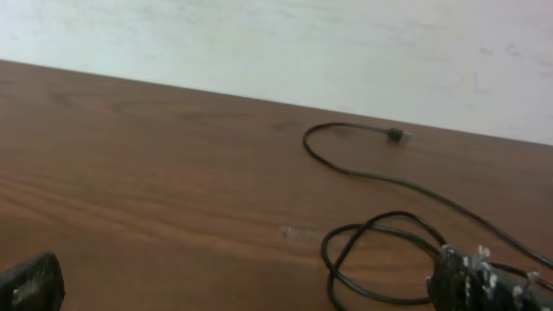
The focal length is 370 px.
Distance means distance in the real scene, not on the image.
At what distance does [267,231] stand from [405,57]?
37.5cm

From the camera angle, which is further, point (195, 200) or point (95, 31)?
point (95, 31)

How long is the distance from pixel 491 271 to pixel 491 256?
1.128ft

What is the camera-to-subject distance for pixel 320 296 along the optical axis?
30.2 cm

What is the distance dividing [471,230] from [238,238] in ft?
0.81

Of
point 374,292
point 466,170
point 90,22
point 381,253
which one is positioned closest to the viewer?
point 374,292

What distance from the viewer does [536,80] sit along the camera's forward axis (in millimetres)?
593

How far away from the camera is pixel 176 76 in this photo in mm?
612

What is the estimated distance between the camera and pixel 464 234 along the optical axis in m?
0.40

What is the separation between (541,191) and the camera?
0.50m

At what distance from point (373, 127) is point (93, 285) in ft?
1.48

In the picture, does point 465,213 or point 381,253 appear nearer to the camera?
point 381,253

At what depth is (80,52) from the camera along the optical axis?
1.959ft

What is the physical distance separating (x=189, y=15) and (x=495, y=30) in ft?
1.47

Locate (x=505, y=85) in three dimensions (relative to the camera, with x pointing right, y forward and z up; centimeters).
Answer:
(34.6, 59.8, 10.7)

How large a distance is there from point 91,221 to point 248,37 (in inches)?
14.62

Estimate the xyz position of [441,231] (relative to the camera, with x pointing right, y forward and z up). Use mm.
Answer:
(168, 399, -78)

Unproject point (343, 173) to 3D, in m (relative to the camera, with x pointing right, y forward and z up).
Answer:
(0.081, 0.467, -0.022)

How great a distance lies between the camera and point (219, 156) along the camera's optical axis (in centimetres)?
45.7

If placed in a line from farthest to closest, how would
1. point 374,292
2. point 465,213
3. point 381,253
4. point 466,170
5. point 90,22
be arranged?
point 90,22, point 466,170, point 465,213, point 381,253, point 374,292

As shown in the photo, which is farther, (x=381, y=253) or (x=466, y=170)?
(x=466, y=170)

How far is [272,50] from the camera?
58.5 cm

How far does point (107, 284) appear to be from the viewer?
275mm
